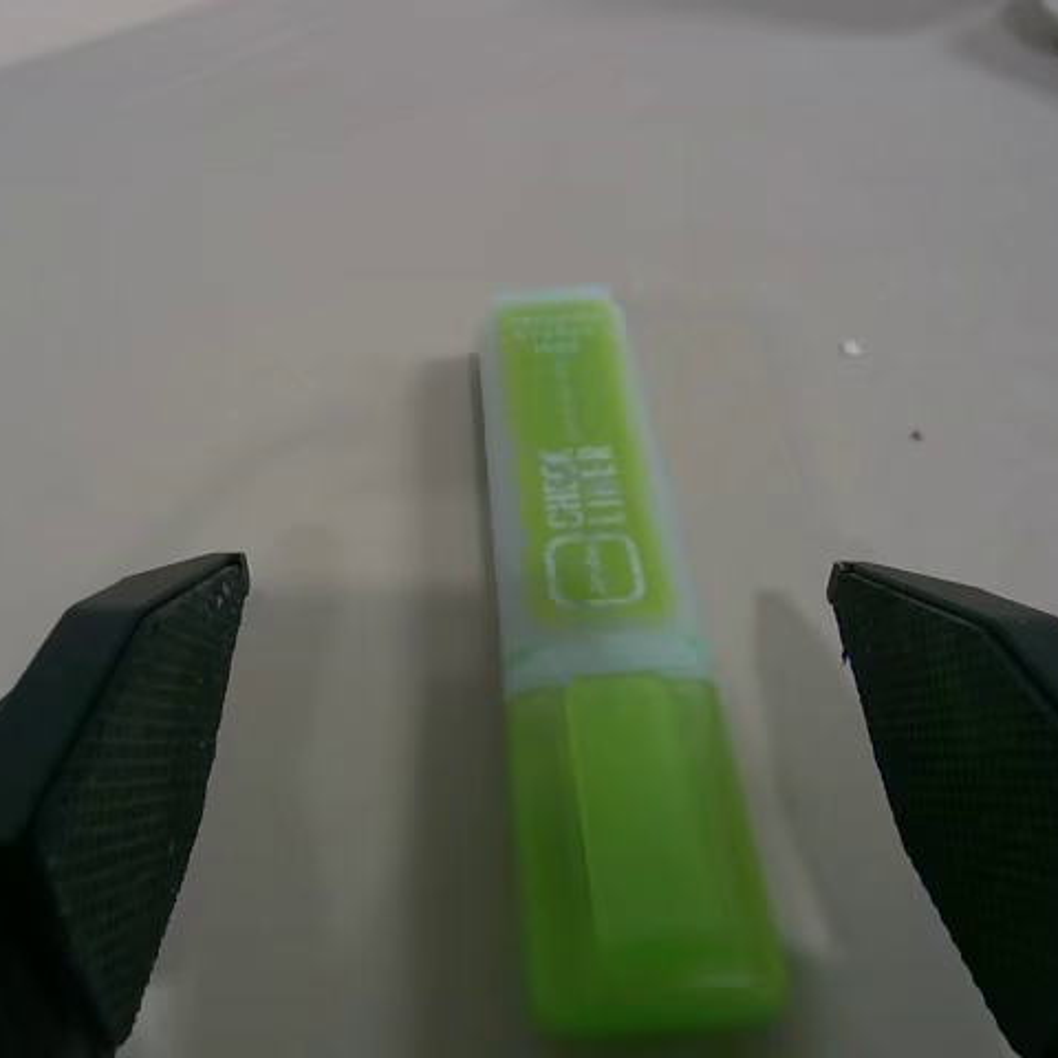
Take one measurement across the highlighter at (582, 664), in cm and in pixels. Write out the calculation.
True span: about 2.4 cm
Edges: (503, 671), (709, 654)
Span in pixels = sqrt((709 - 503)^2 + (671 - 654)^2) = 207 px
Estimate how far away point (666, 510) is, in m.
0.113
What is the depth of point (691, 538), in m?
0.127
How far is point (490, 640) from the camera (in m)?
0.118
